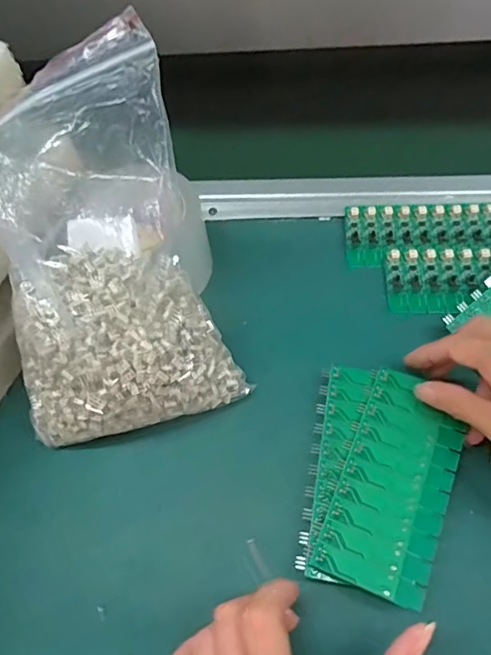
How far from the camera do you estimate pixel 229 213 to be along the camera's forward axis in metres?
0.444

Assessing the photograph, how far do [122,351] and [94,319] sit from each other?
0.027 m

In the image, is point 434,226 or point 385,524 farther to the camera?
point 434,226

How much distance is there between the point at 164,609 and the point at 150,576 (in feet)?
0.069

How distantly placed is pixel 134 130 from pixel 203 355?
0.435 feet

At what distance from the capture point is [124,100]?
260 millimetres

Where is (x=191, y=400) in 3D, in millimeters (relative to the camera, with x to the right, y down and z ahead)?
(-35, 48, 315)

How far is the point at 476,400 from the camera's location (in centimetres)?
27.3

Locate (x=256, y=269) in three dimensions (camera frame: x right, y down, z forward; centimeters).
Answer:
(1.0, -4.7, 40.5)

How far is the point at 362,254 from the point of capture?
400mm

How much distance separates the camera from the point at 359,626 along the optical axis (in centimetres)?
25.7

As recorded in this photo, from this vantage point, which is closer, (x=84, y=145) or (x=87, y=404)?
(x=84, y=145)

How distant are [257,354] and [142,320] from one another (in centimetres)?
10.1

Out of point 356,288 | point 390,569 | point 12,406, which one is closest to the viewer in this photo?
point 390,569

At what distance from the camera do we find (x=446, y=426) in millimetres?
302

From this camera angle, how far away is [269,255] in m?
0.413

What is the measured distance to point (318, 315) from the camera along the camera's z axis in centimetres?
38.1

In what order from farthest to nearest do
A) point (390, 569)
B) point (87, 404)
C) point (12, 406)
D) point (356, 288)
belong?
point (356, 288), point (12, 406), point (87, 404), point (390, 569)

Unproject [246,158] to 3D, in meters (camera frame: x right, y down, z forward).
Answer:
(0.001, -0.200, 0.598)

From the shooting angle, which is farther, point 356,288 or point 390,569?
point 356,288

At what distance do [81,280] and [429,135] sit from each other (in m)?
0.407

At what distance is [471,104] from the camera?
50.0cm

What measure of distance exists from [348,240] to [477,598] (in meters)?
0.271
